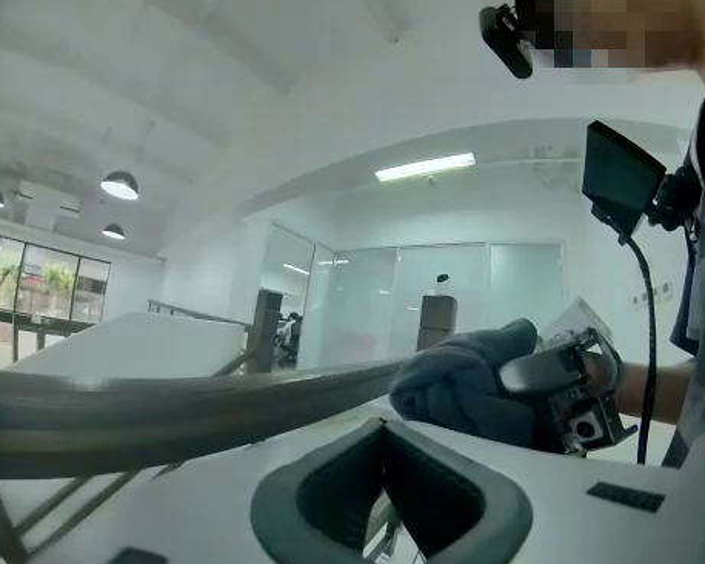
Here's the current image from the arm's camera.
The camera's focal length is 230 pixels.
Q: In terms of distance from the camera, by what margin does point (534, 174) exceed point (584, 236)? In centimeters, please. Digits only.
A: 49
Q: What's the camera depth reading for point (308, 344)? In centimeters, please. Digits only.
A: 385
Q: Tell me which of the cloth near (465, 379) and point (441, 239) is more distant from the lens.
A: point (441, 239)
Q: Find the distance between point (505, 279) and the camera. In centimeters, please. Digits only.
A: 256
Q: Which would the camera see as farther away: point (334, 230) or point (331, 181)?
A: point (334, 230)
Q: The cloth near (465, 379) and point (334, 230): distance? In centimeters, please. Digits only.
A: 431
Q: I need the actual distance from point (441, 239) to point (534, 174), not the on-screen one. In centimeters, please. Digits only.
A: 164
